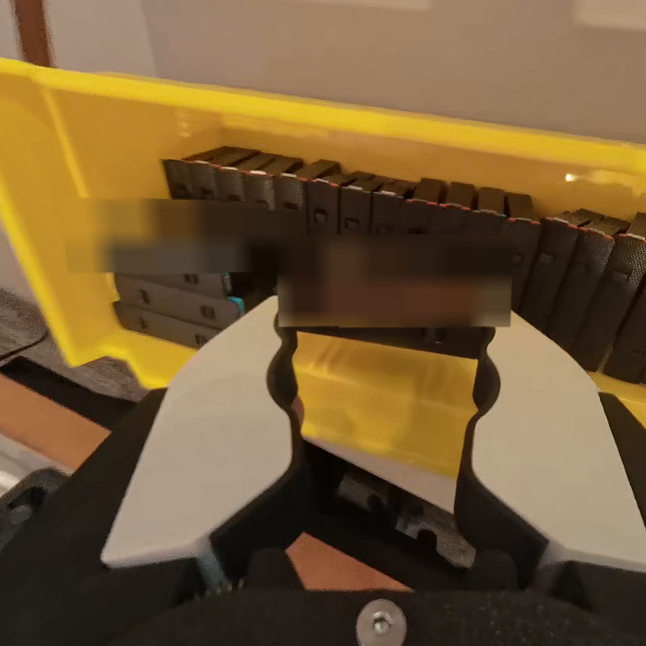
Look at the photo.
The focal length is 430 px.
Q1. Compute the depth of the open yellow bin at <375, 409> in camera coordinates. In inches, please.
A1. 6.1in

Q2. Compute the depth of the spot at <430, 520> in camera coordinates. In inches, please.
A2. 13.5in

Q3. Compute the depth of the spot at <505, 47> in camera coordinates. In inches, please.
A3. 6.0in

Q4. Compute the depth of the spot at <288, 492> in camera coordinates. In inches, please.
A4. 2.8in

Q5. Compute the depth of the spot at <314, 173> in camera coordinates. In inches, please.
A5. 7.2in

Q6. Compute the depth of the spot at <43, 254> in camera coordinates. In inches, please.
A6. 6.5in

